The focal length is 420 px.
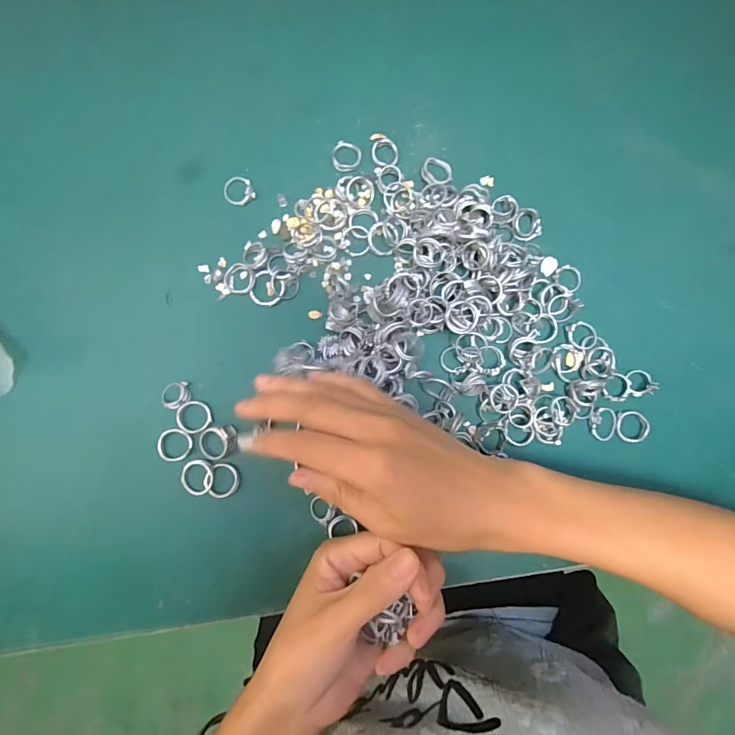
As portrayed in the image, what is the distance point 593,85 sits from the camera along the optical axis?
1.090 ft

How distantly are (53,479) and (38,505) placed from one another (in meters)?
0.02

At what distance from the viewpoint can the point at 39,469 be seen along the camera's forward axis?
28.4 cm

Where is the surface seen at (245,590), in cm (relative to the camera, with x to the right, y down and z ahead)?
(-8.0, 14.6, 27.6)

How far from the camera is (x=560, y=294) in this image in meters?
0.30

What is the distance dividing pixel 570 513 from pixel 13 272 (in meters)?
0.38

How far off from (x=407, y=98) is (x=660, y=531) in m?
0.34

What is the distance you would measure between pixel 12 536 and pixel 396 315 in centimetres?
29.5

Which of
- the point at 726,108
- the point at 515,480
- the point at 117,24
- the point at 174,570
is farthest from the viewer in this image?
the point at 726,108

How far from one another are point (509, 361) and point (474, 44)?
0.846 feet

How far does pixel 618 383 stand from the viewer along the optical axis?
305mm

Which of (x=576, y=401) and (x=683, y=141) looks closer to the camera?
(x=576, y=401)

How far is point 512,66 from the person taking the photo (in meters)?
0.34

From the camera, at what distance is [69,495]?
28.5 centimetres

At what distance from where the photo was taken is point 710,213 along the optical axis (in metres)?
0.33

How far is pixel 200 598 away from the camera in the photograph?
275 mm

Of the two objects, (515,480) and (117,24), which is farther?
(117,24)

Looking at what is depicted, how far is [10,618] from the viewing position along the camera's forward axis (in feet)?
0.89

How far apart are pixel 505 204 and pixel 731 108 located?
21.6cm

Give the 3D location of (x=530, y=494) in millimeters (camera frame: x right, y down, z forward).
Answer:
(83, 65, 214)

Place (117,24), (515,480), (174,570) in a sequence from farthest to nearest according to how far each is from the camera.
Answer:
(117,24)
(174,570)
(515,480)

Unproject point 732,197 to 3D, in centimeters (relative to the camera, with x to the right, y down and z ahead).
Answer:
(28.5, -13.2, 32.7)

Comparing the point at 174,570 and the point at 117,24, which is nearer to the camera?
the point at 174,570
